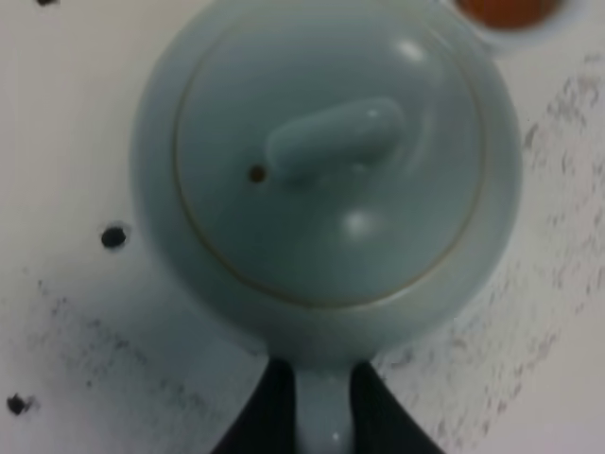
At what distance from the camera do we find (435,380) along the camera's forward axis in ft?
0.739

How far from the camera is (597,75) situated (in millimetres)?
227

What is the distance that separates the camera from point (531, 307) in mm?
225

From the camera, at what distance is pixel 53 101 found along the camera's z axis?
0.233 meters

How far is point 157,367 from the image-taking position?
0.745 ft

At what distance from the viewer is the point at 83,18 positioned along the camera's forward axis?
234 millimetres

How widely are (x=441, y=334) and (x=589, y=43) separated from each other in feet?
0.418

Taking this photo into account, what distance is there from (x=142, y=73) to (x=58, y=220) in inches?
2.68

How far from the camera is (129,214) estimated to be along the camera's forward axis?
0.759 ft

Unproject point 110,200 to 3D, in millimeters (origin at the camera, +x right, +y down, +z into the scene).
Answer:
(-77, -9, 232)

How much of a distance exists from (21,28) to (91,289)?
0.109 m

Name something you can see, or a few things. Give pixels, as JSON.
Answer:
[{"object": "teapot", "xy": [321, 181]}]

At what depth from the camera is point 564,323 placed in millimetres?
225

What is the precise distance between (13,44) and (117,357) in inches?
5.22

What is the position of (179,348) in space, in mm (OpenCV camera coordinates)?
(-48, 49, 227)
